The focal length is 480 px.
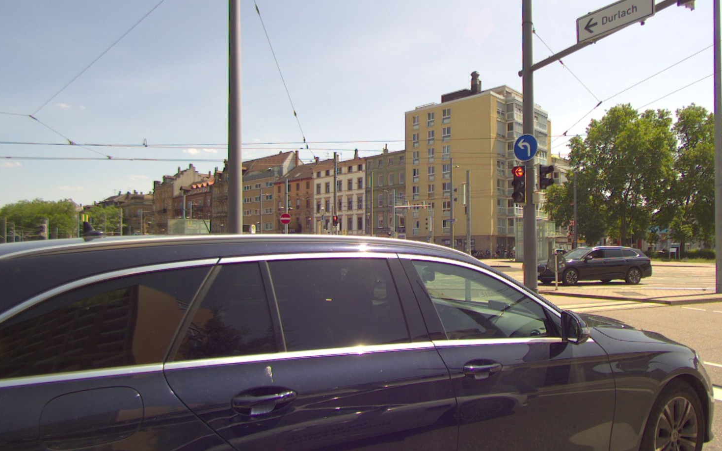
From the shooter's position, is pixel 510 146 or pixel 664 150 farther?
pixel 664 150

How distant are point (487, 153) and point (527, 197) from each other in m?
11.1

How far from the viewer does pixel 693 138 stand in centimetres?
6183

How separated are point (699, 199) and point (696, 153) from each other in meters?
13.0

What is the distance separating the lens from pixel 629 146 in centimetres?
5677

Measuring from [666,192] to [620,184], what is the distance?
5.81 metres

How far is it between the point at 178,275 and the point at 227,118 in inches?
307

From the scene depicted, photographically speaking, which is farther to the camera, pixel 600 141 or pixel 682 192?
pixel 600 141

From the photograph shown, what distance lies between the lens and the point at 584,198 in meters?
63.9

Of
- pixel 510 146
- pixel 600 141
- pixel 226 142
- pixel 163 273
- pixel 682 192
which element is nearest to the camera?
pixel 163 273

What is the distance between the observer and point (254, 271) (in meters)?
2.00

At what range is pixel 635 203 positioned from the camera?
7181 cm

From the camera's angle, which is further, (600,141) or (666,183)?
(600,141)

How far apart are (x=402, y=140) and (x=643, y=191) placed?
35.6 m

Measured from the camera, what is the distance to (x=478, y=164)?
226 feet

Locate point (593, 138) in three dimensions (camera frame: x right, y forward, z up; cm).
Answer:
(3139, 6459, 1125)

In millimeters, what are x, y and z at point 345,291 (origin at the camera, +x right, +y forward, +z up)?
(-94, 3039, -403)

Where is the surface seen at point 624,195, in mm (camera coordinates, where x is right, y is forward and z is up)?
(34161, 61565, 3786)

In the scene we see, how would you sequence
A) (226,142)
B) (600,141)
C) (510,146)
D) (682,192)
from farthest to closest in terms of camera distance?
(600,141), (682,192), (510,146), (226,142)

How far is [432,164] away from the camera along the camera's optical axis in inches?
2935

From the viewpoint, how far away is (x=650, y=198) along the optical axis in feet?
198

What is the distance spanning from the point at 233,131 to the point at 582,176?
214 ft

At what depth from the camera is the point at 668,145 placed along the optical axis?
61.8 metres
